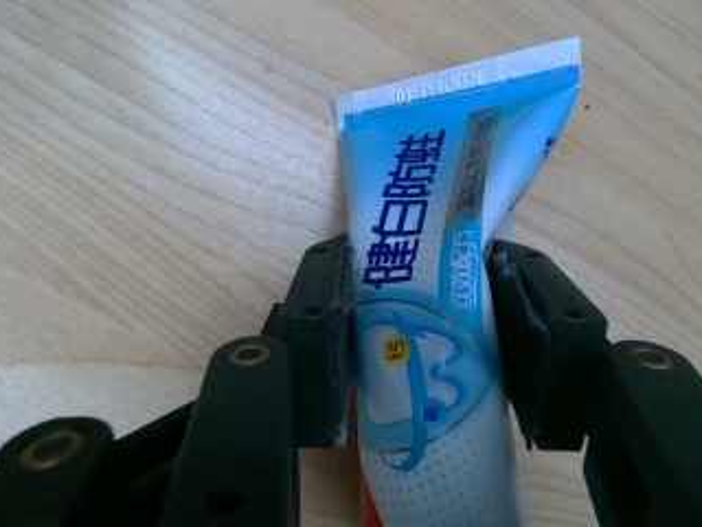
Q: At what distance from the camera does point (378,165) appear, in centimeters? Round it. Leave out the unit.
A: 9
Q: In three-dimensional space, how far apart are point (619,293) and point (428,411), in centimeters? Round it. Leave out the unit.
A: 9
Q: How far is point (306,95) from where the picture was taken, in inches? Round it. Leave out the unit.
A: 5
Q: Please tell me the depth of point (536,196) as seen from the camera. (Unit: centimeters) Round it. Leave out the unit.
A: 13
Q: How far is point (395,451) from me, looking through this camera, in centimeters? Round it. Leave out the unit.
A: 8
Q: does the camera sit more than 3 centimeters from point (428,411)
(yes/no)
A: yes
